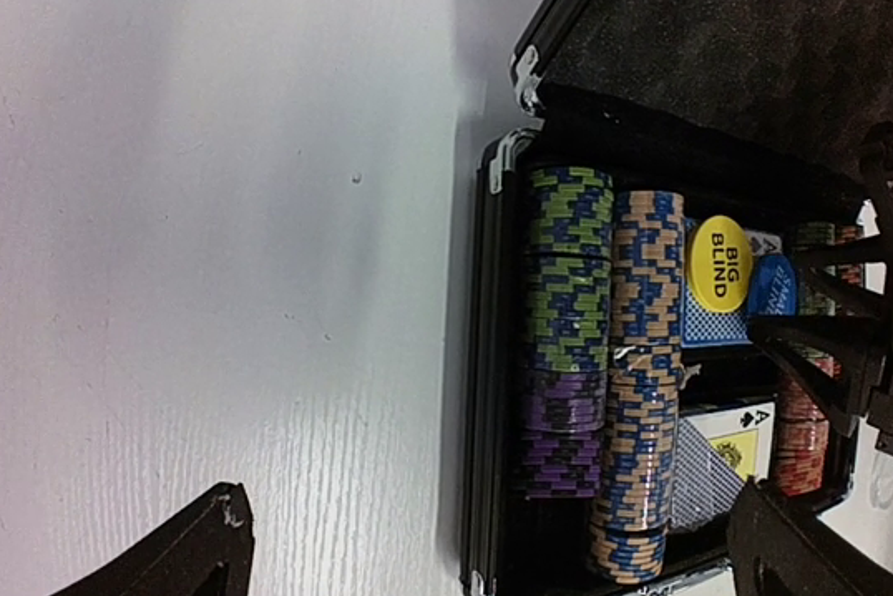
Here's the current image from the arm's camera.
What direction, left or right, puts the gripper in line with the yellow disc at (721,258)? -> For the yellow disc at (721,258), it's right.
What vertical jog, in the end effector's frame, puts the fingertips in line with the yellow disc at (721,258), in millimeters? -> The gripper should go 41 mm down.
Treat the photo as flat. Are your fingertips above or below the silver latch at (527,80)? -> The fingertips appear below the silver latch at (527,80) in the photo.
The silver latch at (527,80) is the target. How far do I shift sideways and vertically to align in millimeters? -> 13 mm right and 50 mm up.
